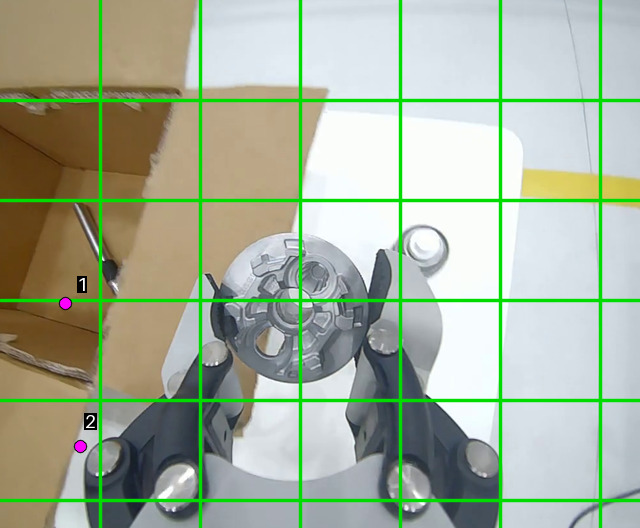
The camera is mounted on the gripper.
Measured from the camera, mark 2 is 35.0 cm away.
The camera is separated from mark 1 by 38.2 cm.
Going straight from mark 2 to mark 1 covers 17.4 cm.
